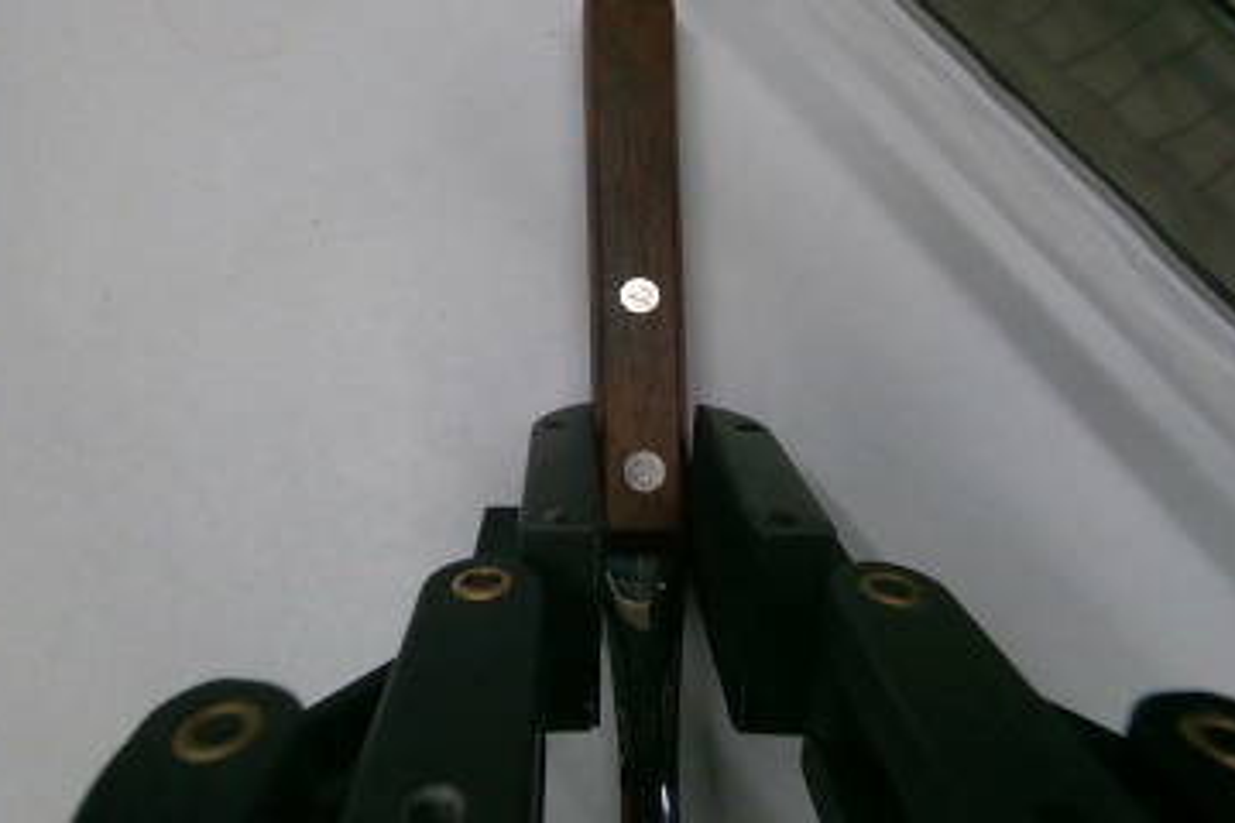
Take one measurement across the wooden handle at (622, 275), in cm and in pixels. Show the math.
Real size ≈ 1.1 cm
Edges: (590, 276), (680, 274)
Size in the image = √((680 − 590)² + (276 − 274)²) = 90 px
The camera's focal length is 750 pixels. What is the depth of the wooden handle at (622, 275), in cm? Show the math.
Distance = focal length × real size ÷ size in the image = 750 × 1.1 ÷ 90 = 9.2 cm
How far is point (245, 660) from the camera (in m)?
0.107
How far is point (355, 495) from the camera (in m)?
0.114
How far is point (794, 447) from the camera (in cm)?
11.4
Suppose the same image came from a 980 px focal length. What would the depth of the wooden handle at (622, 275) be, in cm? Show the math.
Distance = focal length × real size ÷ size in the image = 980 × 1.1 ÷ 90 = 12.0 cm
